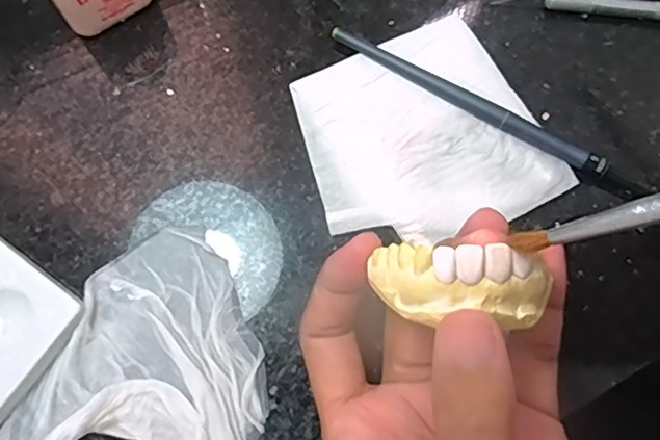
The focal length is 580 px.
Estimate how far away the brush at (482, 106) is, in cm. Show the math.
Opposite edges: (331, 30), (605, 174)
Physical span across the view ~ 13.5 cm
Span in pixels = sqrt((605 - 331)**2 + (174 - 30)**2) = 310 px
Distance from the camera = focal length * physical span / span in pixels = 580 * 13.5 / 310 = 25.3 cm
